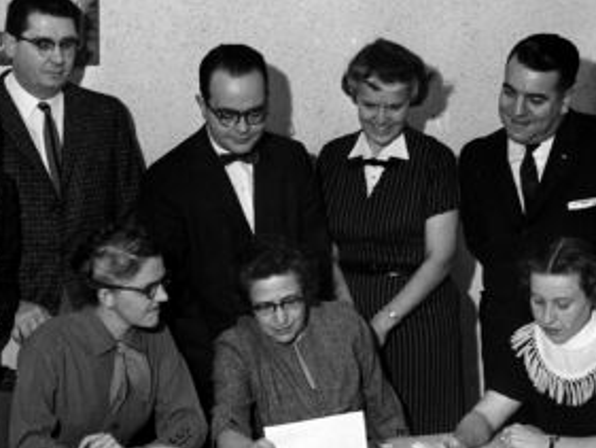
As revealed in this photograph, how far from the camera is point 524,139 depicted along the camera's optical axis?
13.6 ft

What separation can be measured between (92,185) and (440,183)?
3.00ft

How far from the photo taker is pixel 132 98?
4606mm

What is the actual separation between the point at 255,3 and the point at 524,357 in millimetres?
1605

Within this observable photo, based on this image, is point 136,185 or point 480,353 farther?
point 480,353

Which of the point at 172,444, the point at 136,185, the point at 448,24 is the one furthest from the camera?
the point at 448,24

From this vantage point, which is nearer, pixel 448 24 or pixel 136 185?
pixel 136 185

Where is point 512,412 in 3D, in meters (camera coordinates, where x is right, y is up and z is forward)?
(0.49, -0.43, 3.66)

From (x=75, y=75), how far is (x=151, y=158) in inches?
12.9

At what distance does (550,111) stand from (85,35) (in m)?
1.34

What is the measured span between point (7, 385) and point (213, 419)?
0.51 meters

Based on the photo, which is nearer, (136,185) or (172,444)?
(172,444)

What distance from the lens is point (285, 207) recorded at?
4.07m

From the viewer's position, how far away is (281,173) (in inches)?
160

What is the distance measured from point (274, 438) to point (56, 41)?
1257 millimetres

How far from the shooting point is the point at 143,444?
12.2ft

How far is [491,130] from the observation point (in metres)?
5.11

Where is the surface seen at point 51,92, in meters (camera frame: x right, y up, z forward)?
(-0.62, 0.33, 4.06)

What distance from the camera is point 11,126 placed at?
4013mm

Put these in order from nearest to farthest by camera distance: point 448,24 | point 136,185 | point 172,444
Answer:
point 172,444 < point 136,185 < point 448,24

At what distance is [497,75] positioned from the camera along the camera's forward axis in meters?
5.11

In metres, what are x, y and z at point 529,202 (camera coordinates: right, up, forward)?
(0.60, 0.06, 4.17)

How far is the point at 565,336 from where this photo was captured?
11.6 ft
